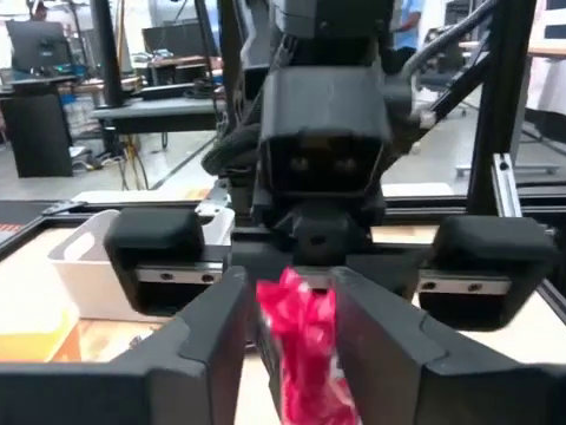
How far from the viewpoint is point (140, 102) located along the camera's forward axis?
1066 mm

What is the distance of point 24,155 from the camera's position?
3.671 metres

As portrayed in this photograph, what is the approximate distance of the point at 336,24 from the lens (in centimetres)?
17.5

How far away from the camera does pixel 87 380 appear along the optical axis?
34 millimetres

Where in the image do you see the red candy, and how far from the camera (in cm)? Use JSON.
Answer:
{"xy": [301, 342], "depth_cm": 10.4}

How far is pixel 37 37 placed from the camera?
3.507 m

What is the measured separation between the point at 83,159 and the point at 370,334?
4.798 metres

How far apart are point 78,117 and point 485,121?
5028mm

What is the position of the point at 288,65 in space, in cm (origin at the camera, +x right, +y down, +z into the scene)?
(0.2, -7.2, 18.8)

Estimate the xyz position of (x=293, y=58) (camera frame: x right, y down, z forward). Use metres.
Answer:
(0.004, -0.074, 0.185)

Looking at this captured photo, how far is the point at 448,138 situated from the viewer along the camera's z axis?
3976 mm

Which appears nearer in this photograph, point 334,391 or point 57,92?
point 334,391

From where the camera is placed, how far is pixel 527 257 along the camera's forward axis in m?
0.152

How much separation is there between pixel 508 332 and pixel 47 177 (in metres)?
4.409

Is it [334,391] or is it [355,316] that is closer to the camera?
[355,316]

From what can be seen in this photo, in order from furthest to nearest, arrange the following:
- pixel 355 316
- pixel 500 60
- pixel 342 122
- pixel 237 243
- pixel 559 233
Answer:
pixel 559 233 > pixel 500 60 > pixel 237 243 > pixel 342 122 > pixel 355 316

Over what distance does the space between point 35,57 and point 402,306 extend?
4507 mm

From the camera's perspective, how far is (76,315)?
302 mm
